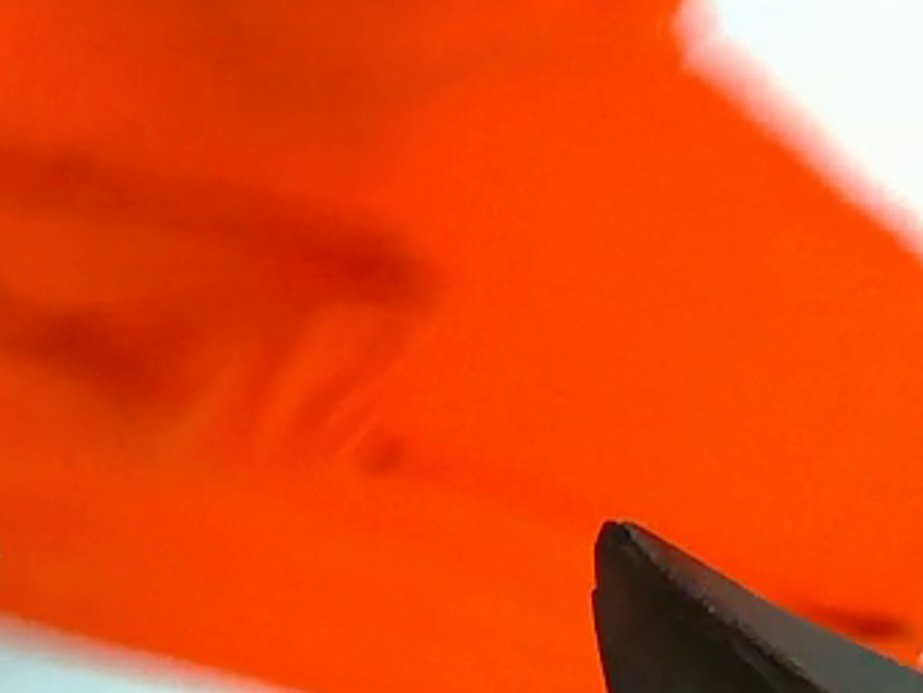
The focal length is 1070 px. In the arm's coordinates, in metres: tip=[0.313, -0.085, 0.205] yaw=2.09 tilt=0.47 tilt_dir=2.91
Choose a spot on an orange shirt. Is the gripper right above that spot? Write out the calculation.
Orange shirt: at (245, 180)
Where the gripper would land: (101, 143)
Gap right in the picture ≈ 0.042 m
Gap up in the picture ≈ -0.016 m
Picture right, in the arm's axes = (cos(yaw), sin(yaw)) = (cos(2.09), sin(2.09)) = (-0.496, 0.868)
Picture up, in the arm's axes = (-sin(yaw), cos(yaw)) = (-0.868, -0.496)
Move = gap right * picture right + gap up * picture up = 0.042 * (-0.496, 0.868) + (-0.016) * (-0.868, -0.496) = (-0.007, 0.044) m
Goal = tip + move = (0.313, -0.085) + (-0.007, 0.044) = (0.306, -0.041) m
Length of the move = sqrt((-0.007)^2 + 0.044^2) = 0.045 m
Lined up (within 0.02 m)? 0.045 >= 0.02, so no
